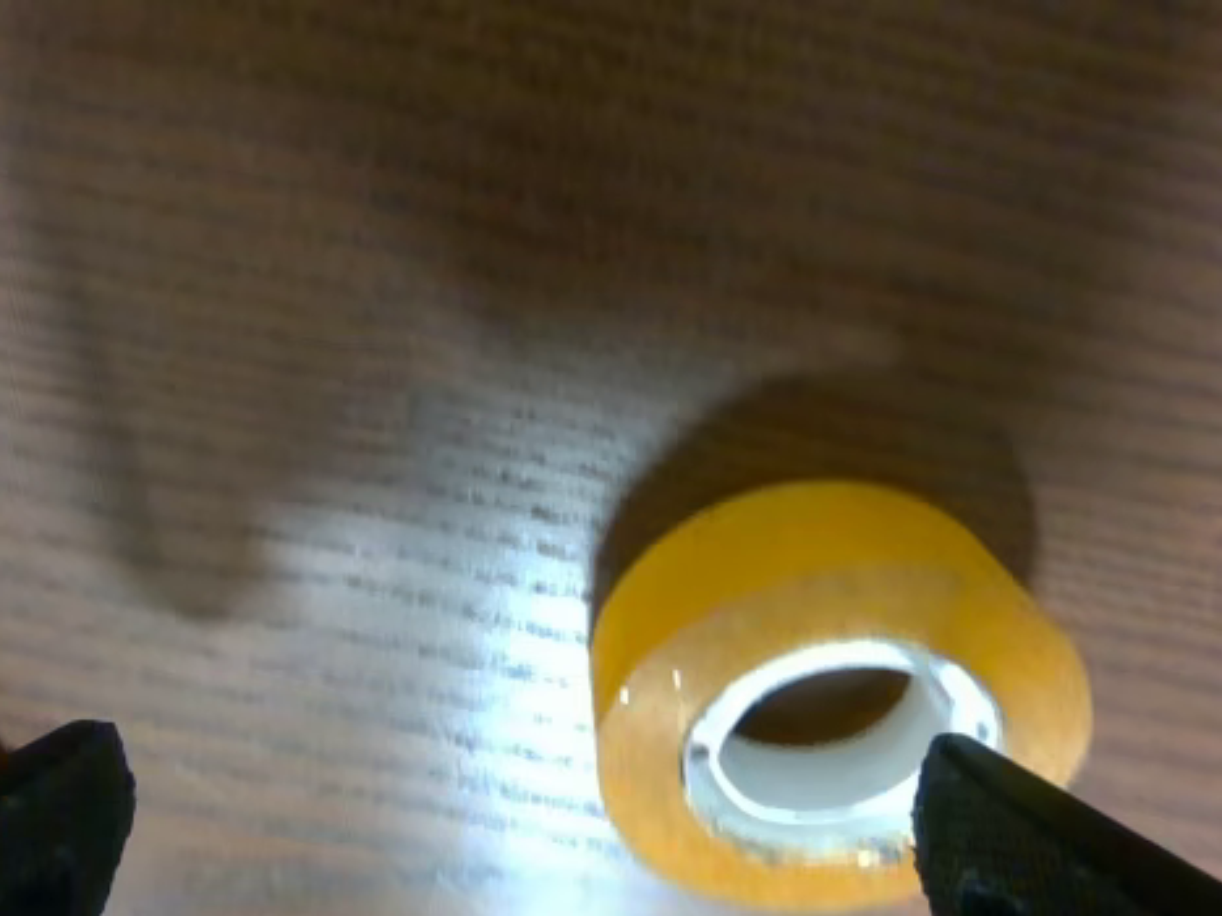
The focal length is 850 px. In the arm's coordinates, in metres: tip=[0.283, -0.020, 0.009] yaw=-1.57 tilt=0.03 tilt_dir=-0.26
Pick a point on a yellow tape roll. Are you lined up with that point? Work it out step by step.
Yellow tape roll: pixel (820, 577)
Spot straight below the gripper: (510, 655)
Offset right in the picture ≈ 0.032 m
Offset up in the picture ≈ 0.024 m
Picture right, in the arm's axes = (cos(yaw), sin(yaw)) = (cos(-1.57), sin(-1.57)) = (0.001, -1.000)
Picture up, in the arm's axes = (-sin(yaw), cos(yaw)) = (1.000, 0.001)
Move = offset right × picture right + offset up × picture up = 0.032 × (0.001, -1.000) + 0.024 × (1.000, 0.001) = (0.024, -0.032) m
Goal = tip + move = (0.283, -0.020) + (0.024, -0.032) = (0.307, -0.052) m
Distance to move = √(0.024² + (-0.032)²) = 0.040 m
Lined up (within 0.02 m)? 0.040 ≥ 0.02, so no
